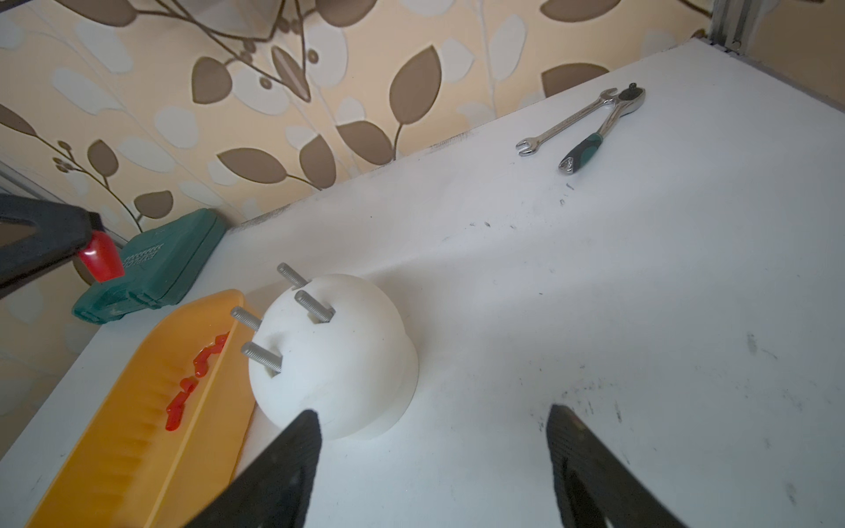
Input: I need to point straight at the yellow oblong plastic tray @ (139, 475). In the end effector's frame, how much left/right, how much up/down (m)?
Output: Left by 0.329 m; down by 0.266 m.
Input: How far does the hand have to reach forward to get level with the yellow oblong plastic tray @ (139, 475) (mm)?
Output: Around 131 mm.
